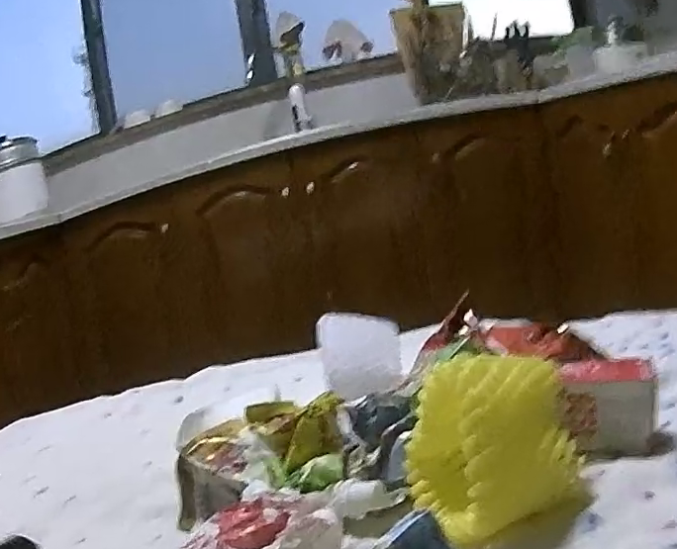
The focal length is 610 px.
At which pixel can you see a red carton, and how far away, in meters? (608, 391), 0.287 m
Work out how far point (122, 194) is from the camera's viewpoint. Use a full sentence. The range from the camera to point (122, 194) is 1.664 m.
whats closer to the camera point (644, 78) or point (496, 468)
Use a full sentence. Of point (644, 78) and point (496, 468), the camera is closer to point (496, 468).
How far is the red-and-white crumpled wrapper at (256, 544) from where the picture was taken? Use a full sentence. In camera coordinates, the red-and-white crumpled wrapper at (256, 544) has a depth of 0.236 m.
